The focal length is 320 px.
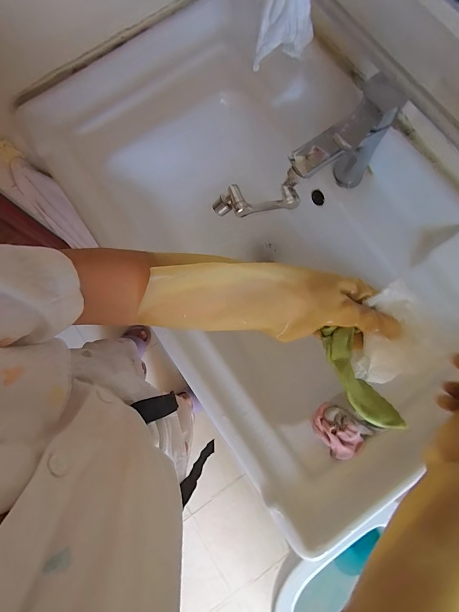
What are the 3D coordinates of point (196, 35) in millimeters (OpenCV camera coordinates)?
(-58, -480, 572)

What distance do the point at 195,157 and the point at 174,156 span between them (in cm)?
4.2

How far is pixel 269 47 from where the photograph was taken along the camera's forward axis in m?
0.445

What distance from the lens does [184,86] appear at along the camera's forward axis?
0.575 meters

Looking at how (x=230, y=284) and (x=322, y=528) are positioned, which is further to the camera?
(x=322, y=528)

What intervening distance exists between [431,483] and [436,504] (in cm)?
1.9

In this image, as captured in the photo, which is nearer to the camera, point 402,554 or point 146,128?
point 402,554

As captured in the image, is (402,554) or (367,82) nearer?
(402,554)

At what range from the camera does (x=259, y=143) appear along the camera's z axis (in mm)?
625

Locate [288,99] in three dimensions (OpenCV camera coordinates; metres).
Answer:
(0.103, -0.363, 0.566)

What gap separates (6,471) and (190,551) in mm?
1194

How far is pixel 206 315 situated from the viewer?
32.4 centimetres

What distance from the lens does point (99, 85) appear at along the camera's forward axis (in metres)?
0.558

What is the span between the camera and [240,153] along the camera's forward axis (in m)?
0.634

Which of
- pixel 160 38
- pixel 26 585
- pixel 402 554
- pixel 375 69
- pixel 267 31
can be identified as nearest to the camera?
pixel 26 585

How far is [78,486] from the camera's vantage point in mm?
241

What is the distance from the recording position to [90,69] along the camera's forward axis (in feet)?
1.782

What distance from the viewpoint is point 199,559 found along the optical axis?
112.9cm

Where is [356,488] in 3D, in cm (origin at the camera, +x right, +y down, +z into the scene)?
(16.8, 24.1, 42.6)

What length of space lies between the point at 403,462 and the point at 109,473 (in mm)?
366

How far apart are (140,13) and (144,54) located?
5.4cm

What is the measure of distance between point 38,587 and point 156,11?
28.73 inches

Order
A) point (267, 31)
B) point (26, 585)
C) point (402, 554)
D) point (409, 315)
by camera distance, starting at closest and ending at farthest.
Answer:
point (26, 585) < point (402, 554) < point (409, 315) < point (267, 31)
